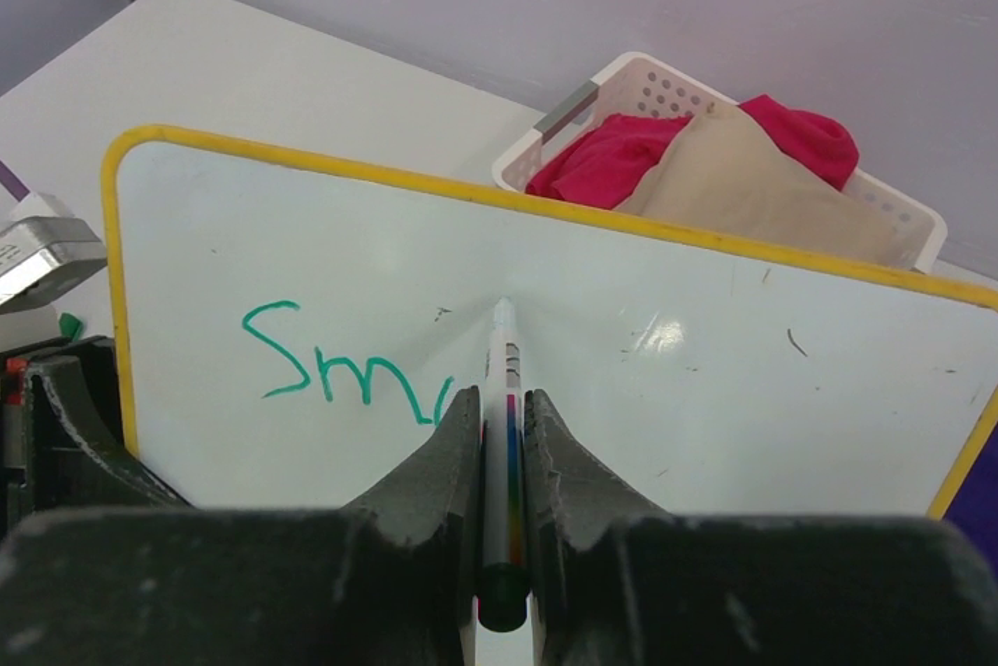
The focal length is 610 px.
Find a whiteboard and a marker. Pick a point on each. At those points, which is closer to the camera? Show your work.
Whiteboard: at (779, 379), depth ≈ 23.4 cm
Marker: at (503, 581), depth ≈ 9.2 cm
Depths: 9.2 < 23.4
Answer: marker
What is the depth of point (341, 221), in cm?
22.3
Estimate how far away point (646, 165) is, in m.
0.462
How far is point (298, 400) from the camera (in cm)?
25.0
